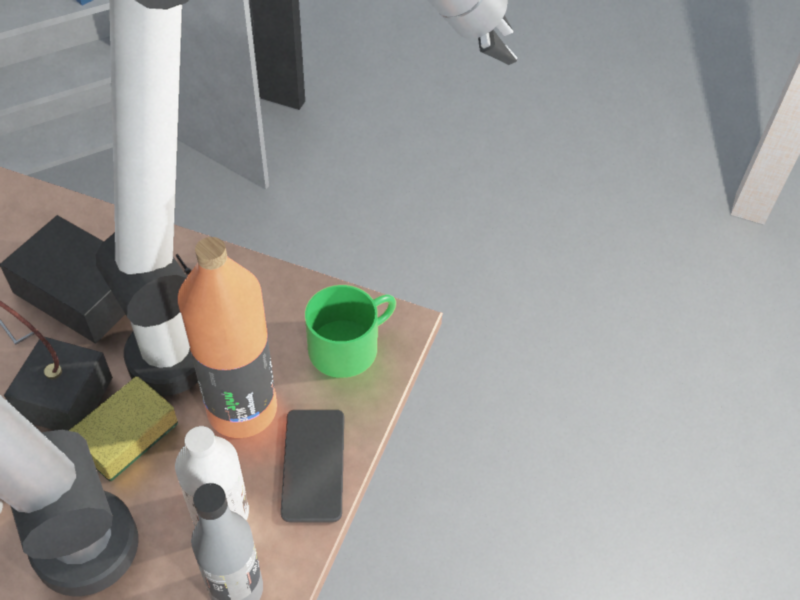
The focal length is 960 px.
Say which is nearer to the lens: the box at x=64, y=278 or the surface at x=498, y=378.
(A) the surface at x=498, y=378
(B) the box at x=64, y=278
(B) the box at x=64, y=278
Which of these two is further from the camera: the surface at x=64, y=199, the sponge at x=126, y=427?
(A) the surface at x=64, y=199
(B) the sponge at x=126, y=427
(A) the surface at x=64, y=199
How far into the scene is the bottle at x=210, y=467, counting from the camera?
(A) 89in
(B) 39in
(C) 59in
(B) 39in
Between the surface at x=290, y=510 and the surface at x=175, y=22, which is at greater depth?
(A) the surface at x=290, y=510
(B) the surface at x=175, y=22
(A) the surface at x=290, y=510
The surface at x=173, y=302 vs the surface at x=588, y=441: is the first one nearer the camera?
(A) No
(B) Yes
(B) Yes
Compute the depth of the surface at x=95, y=9 in camera coordinates.
(A) 88in
(B) 44in
(C) 176in
(A) 88in
